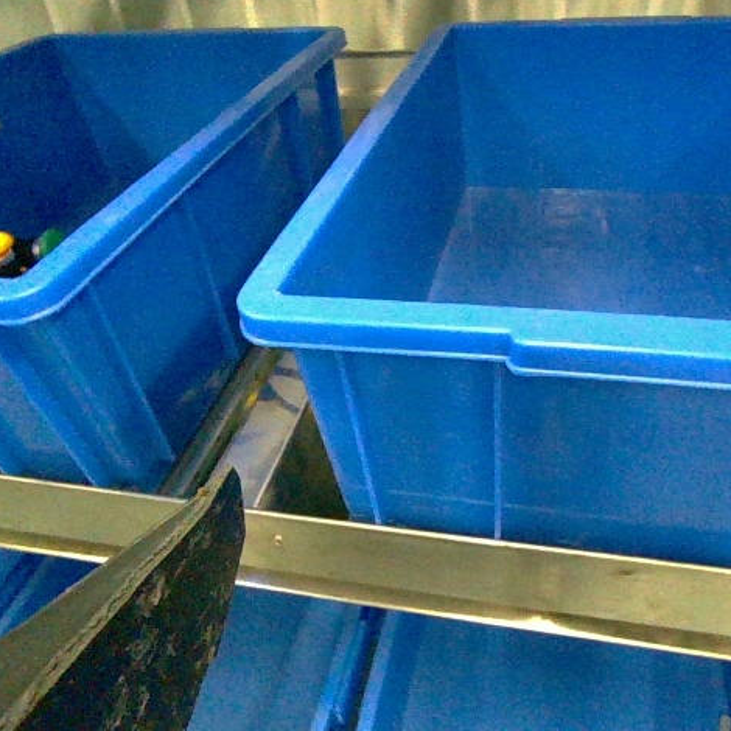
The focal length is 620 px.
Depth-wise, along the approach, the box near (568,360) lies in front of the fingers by 5 in.
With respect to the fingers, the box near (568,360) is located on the right.
